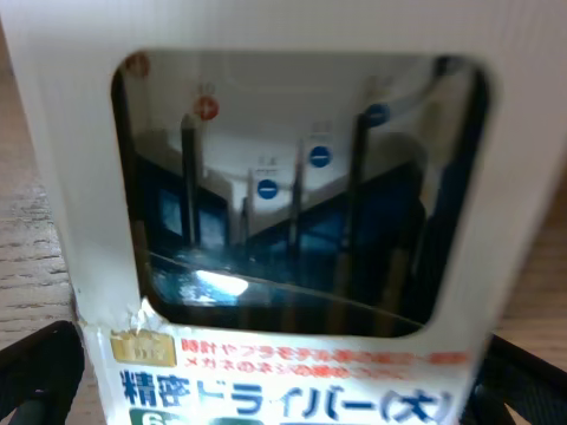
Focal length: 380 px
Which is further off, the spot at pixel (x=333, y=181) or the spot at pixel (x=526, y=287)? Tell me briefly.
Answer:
Looks like the spot at pixel (x=526, y=287).
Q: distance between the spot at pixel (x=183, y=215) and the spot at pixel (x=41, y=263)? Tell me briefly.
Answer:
It's about 43 mm.
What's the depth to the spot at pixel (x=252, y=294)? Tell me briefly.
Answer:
69 mm or so.
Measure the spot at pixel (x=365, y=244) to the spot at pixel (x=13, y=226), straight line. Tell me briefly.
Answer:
About 75 mm, straight-line.
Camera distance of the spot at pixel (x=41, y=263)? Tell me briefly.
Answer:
The spot at pixel (x=41, y=263) sits about 85 mm away.
